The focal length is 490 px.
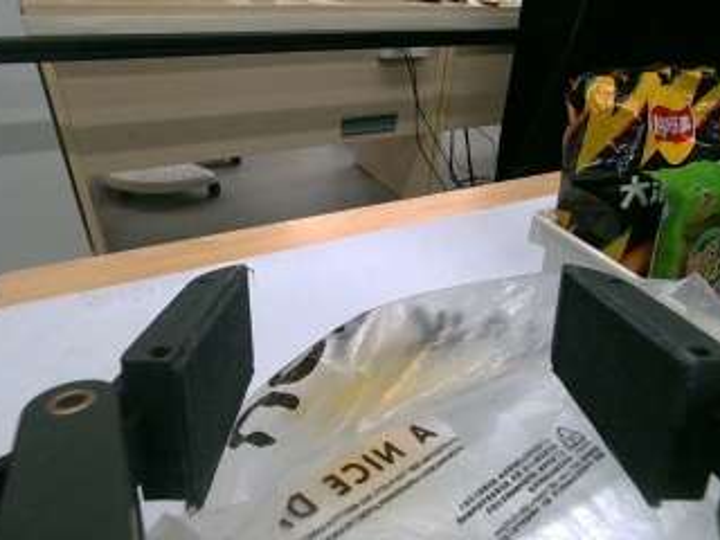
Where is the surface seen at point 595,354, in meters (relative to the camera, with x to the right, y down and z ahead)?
(0.043, 0.015, 0.089)

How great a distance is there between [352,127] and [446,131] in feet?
1.33

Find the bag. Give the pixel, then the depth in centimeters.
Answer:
[507,473], 28.3 centimeters

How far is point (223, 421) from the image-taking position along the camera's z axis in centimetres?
8.4

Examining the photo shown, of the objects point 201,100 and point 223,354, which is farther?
point 201,100

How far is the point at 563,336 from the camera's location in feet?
0.34

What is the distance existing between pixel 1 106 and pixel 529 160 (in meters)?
1.47

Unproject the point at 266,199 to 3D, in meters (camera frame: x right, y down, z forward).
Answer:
(-0.368, -0.279, 1.916)

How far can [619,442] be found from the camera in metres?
0.08

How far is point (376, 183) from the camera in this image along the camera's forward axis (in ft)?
6.90

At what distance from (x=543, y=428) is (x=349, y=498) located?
133 mm

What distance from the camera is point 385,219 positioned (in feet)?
1.86

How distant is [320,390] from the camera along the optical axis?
0.18m

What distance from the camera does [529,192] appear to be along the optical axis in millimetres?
652

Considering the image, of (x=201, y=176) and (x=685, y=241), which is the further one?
(x=201, y=176)

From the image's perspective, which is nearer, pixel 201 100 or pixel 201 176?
pixel 201 100

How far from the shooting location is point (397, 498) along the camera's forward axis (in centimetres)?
26.5

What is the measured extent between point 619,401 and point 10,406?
34.9 centimetres
